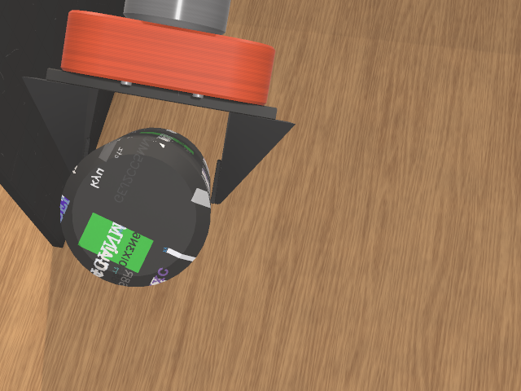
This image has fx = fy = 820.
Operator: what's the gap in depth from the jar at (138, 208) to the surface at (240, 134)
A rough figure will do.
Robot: 6 cm
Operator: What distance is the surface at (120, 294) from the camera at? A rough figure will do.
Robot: 146 cm
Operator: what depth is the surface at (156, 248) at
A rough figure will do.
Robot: 34 cm
